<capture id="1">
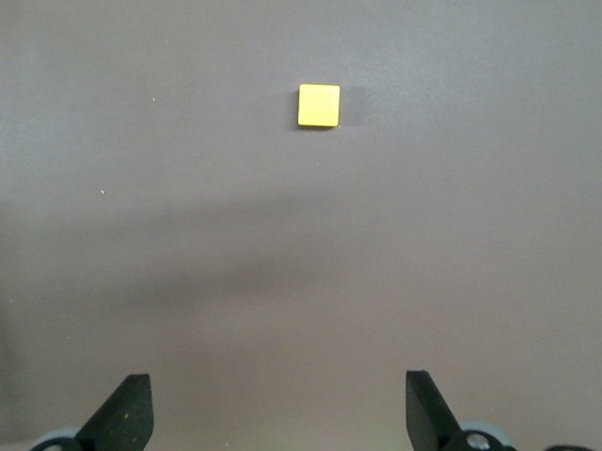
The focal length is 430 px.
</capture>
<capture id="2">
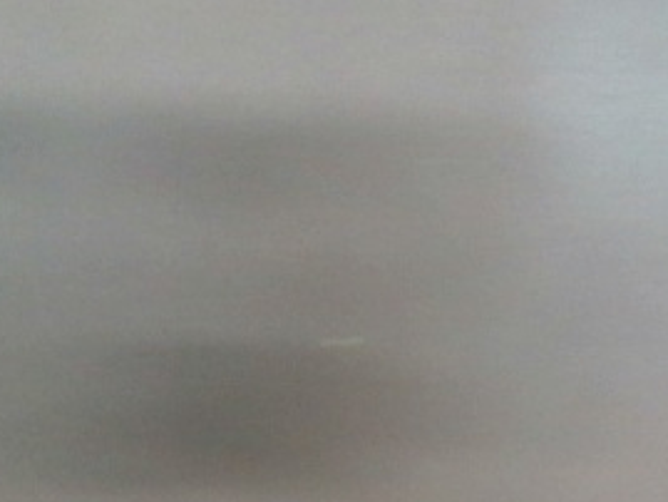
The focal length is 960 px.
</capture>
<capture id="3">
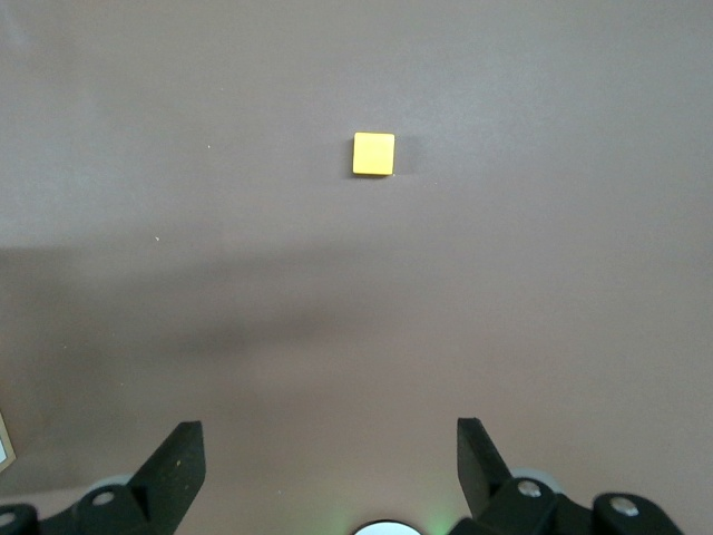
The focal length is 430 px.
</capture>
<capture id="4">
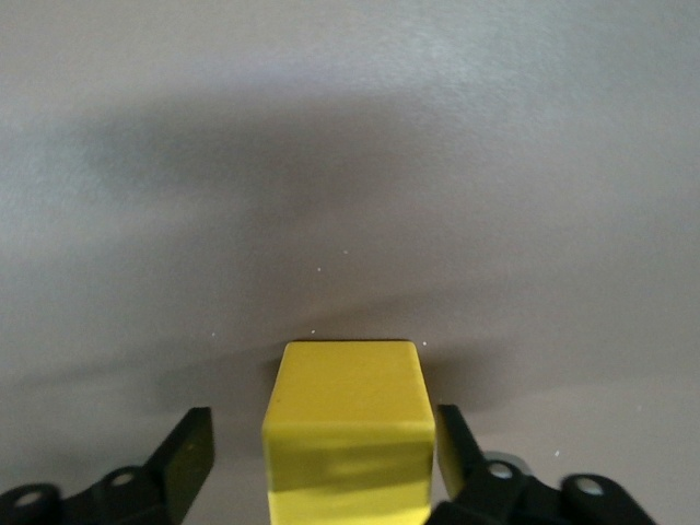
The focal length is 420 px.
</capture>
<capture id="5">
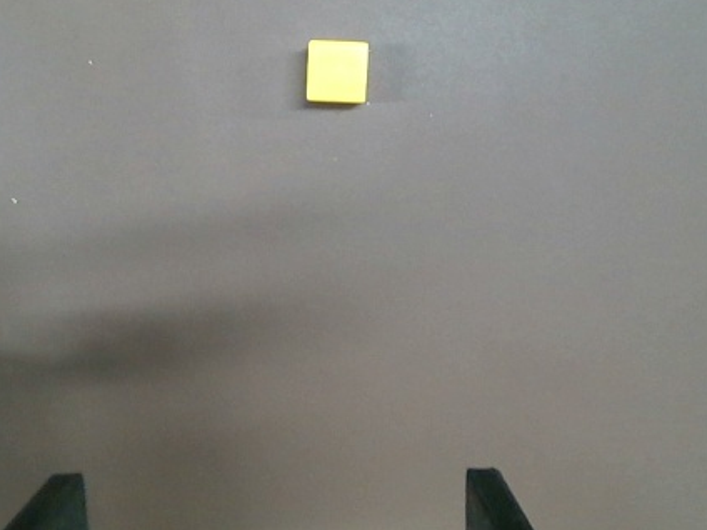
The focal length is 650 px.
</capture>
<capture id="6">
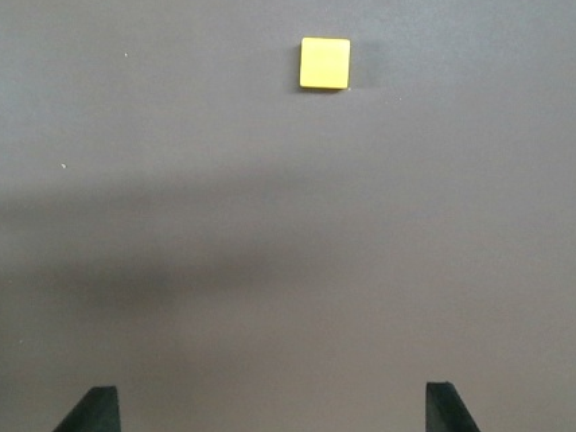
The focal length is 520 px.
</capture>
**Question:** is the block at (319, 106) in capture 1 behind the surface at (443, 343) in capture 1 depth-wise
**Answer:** Nope.

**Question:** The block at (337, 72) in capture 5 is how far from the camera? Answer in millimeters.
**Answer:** The block at (337, 72) in capture 5 sits about 539 millimetres away.

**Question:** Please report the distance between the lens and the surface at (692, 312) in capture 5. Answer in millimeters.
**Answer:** Estimated at 646 millimetres.

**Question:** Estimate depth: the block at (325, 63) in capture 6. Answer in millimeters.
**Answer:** Close to 539 millimetres.

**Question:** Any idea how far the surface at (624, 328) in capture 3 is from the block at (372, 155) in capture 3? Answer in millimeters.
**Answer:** They're about 447 millimetres apart.

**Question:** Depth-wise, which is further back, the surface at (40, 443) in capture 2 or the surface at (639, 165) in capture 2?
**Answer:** That would be the surface at (40, 443) in capture 2.

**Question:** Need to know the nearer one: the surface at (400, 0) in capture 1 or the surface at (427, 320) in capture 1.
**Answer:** The surface at (400, 0) in capture 1, it seems.

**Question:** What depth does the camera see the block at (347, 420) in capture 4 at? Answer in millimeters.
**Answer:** 131 millimetres from the camera.

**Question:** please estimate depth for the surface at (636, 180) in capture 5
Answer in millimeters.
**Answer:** About 614 millimetres.

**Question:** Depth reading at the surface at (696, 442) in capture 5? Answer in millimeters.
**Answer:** The camera is 679 millimetres from the surface at (696, 442) in capture 5.

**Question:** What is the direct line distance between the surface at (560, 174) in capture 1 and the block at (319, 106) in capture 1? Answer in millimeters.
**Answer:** They're about 350 millimetres apart.

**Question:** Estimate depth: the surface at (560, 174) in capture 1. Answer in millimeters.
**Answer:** Estimated at 592 millimetres.

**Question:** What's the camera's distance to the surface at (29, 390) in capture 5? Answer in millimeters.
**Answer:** Approximately 645 millimetres.

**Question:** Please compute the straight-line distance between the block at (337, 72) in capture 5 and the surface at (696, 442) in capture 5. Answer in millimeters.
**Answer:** Best guess: 519 millimetres.

